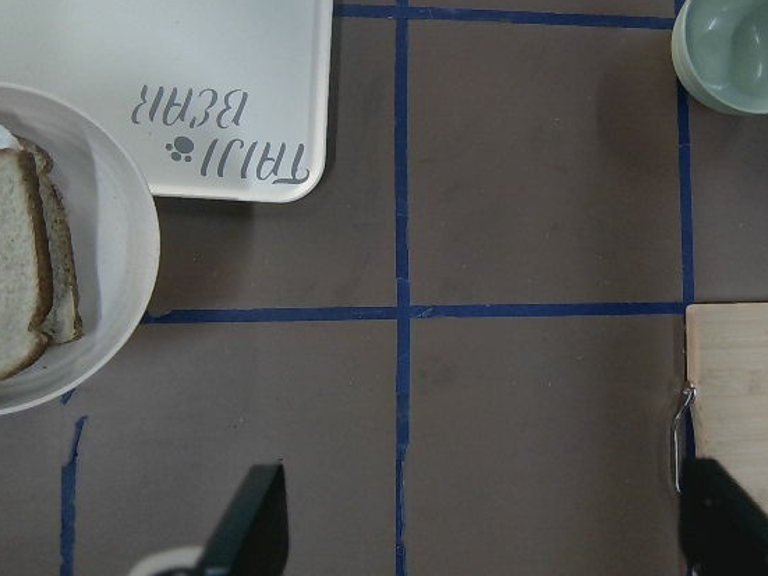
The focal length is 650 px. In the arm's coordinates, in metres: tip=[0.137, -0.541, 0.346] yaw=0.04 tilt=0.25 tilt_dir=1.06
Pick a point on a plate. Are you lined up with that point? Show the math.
Plate: at (108, 198)
Where the gripper would land: (390, 363)
Offset right in the image ≈ -0.194 m
Offset up in the image ≈ 0.122 m
Image right, in the arm's axes = (cos(yaw), sin(yaw)) = (cos(0.04), sin(0.04)) = (0.999, 0.040)
Image up, in the arm's axes = (-sin(yaw), cos(yaw)) = (-0.040, 0.999)
Move = offset right × image right + offset up × image up = -0.194 × (0.999, 0.040) + 0.122 × (-0.040, 0.999) = (-0.199, 0.114) m
Target = tip + move = (0.137, -0.541) + (-0.199, 0.114) = (-0.062, -0.427) m
Length of the move = √((-0.199)² + 0.114²) = 0.229 m
Lined up (within 0.02 m)? 0.229 ≥ 0.02, so no
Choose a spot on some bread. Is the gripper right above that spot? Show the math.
Bread: at (17, 276)
Where the gripper would land: (390, 363)
Offset right in the image ≈ -0.243 m
Offset up in the image ≈ 0.069 m
Image right, in the arm's axes = (cos(yaw), sin(yaw)) = (cos(0.04), sin(0.04)) = (0.999, 0.040)
Image up, in the arm's axes = (-sin(yaw), cos(yaw)) = (-0.040, 0.999)
Move = offset right × image right + offset up × image up = -0.243 × (0.999, 0.040) + 0.069 × (-0.040, 0.999) = (-0.246, 0.059) m
Target = tip + move = (0.137, -0.541) + (-0.246, 0.059) = (-0.109, -0.482) m
Length of the move = √((-0.246)² + 0.059²) = 0.253 m
Lined up (within 0.02 m)? 0.253 ≥ 0.02, so no
